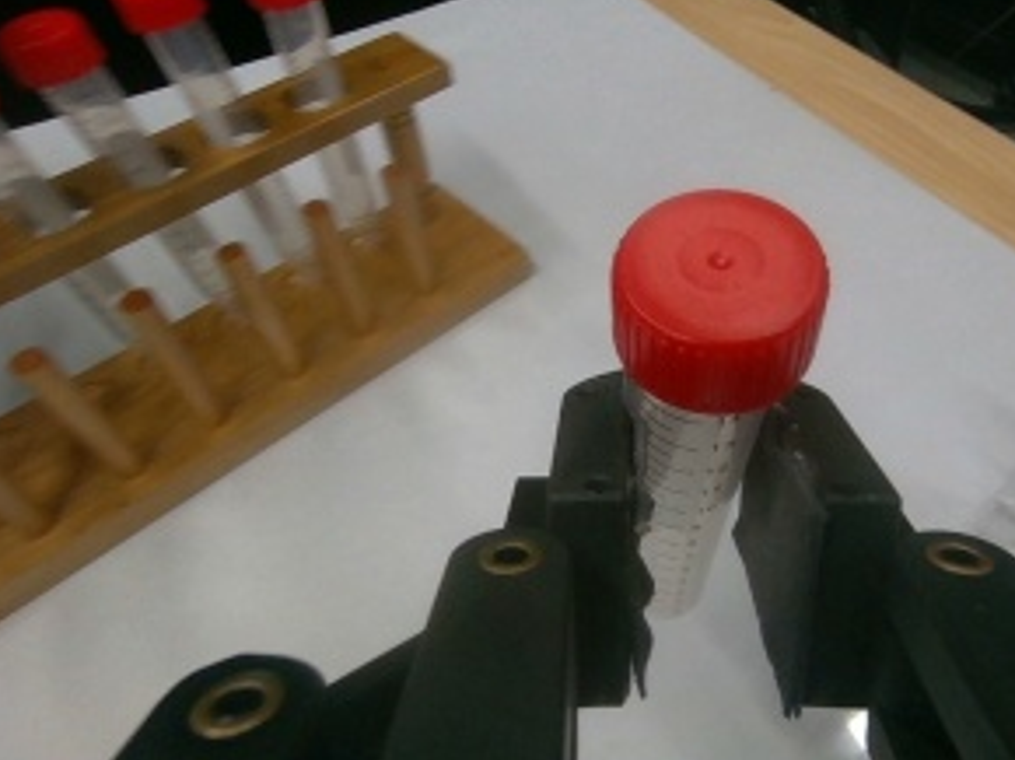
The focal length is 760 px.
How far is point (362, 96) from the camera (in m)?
0.263
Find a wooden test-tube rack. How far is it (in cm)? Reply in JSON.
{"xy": [29, 492], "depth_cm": 24.8}
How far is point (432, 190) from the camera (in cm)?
33.9
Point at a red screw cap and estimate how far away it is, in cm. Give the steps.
Position in the image: (50, 54)
Opposite edges: (7, 68), (88, 27)
Size in the image = √((88 - 7)² + (68 - 27)²) = 91 px
Physical size ≈ 2.3 cm
Distance = focal length × physical size / size in the image = 760 × 2.3 / 91 = 19.2 cm
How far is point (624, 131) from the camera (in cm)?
39.5
